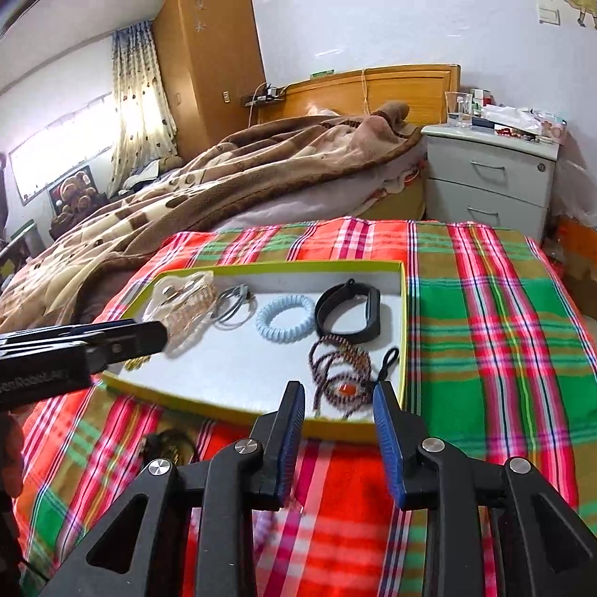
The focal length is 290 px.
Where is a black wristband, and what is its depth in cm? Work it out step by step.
Location: (345, 291)
Edge pixels: (314, 312), (379, 311)
Size in pixels = sqrt((379 - 314)^2 + (312 - 311)^2) = 65 px
Actual size ≈ 5.3 cm
Distance = focal length * actual size / size in pixels = 290 * 5.3 / 65 = 23.6 cm
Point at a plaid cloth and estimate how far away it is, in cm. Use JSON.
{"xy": [505, 374], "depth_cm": 18.1}
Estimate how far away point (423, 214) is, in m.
0.885
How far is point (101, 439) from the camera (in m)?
0.176
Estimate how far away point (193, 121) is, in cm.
154.9
